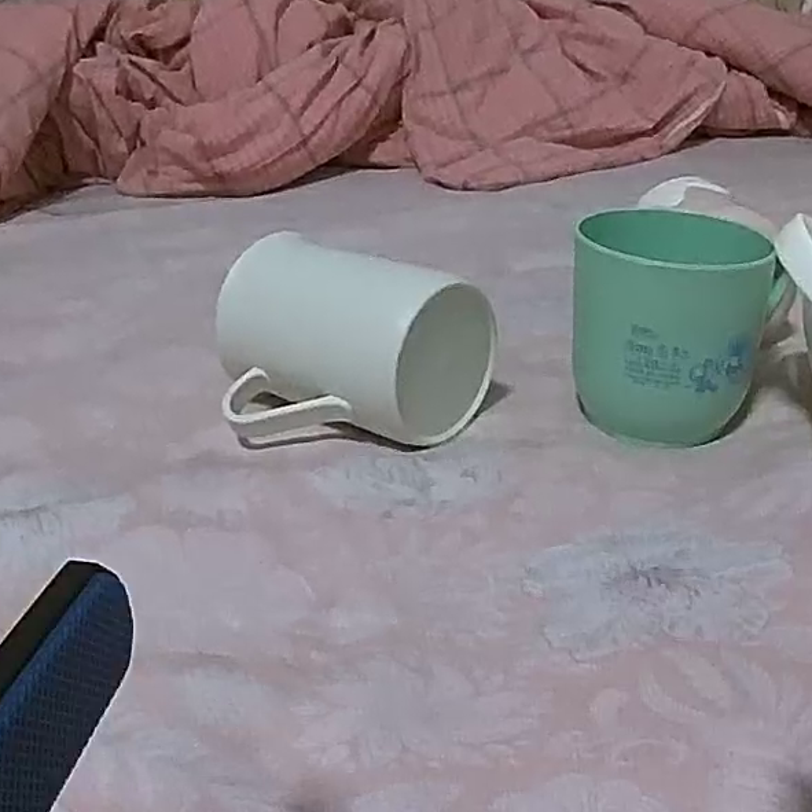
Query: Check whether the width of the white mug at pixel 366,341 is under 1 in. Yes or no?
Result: No.
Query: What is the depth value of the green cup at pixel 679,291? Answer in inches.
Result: 13.0
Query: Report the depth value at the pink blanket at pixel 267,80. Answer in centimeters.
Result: 98.2
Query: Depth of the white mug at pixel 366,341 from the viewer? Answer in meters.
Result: 0.338
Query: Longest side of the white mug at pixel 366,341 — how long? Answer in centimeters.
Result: 12.9
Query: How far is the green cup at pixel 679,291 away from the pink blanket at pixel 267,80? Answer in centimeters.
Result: 79.0
